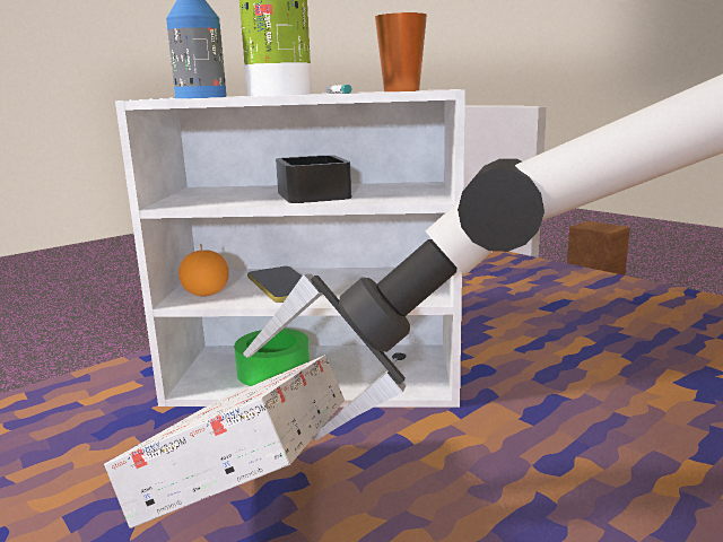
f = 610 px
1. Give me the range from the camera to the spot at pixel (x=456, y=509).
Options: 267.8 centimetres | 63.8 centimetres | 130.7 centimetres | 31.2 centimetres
63.8 centimetres
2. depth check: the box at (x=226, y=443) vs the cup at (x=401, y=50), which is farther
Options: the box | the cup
the cup
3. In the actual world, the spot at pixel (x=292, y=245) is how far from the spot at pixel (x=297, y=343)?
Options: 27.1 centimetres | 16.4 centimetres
16.4 centimetres
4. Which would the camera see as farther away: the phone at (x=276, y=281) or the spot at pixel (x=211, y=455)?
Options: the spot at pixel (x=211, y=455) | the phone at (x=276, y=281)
the phone at (x=276, y=281)
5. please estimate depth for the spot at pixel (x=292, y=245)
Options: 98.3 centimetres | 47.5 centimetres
98.3 centimetres
